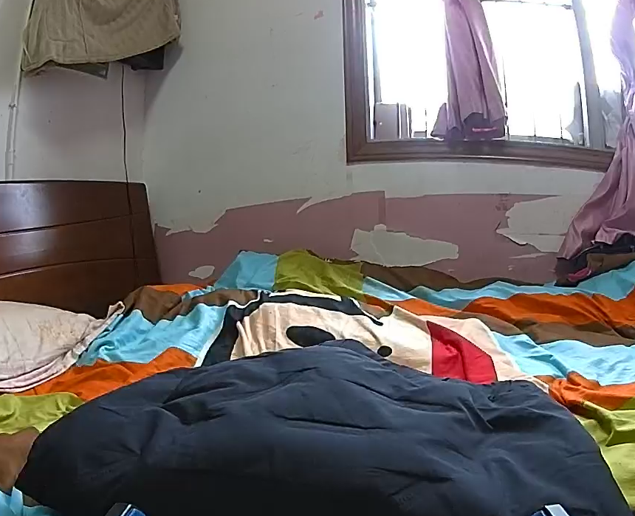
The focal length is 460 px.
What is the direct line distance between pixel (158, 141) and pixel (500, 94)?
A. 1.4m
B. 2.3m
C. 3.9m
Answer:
A. 1.4m
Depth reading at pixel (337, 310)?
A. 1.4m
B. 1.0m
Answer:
B. 1.0m
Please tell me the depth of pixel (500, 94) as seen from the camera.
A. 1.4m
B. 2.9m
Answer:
A. 1.4m
